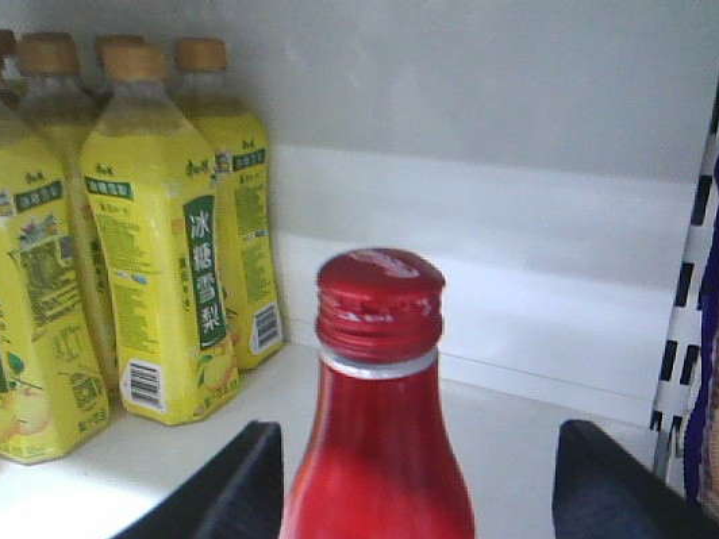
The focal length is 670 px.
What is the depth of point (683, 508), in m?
0.087
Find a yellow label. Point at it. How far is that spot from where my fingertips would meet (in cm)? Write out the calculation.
Where the fingertips would meet: at (424, 471), depth ≈ 12.0 cm
Yellow label: at (46, 388), depth ≈ 35.2 cm
Ahead = object depth − fingertip depth = 35.2 − 12.0 = 23.2 cm
Right of the fingertips ≈ -19.8 cm
Down from the fingertips ≈ 1.4 cm
Straight-line distance = √(ahead² + right² + down²) = √(23.2² + (-19.8)² + 1.4²) = 30.5 cm
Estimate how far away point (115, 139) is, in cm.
33.9
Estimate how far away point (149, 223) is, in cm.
34.6
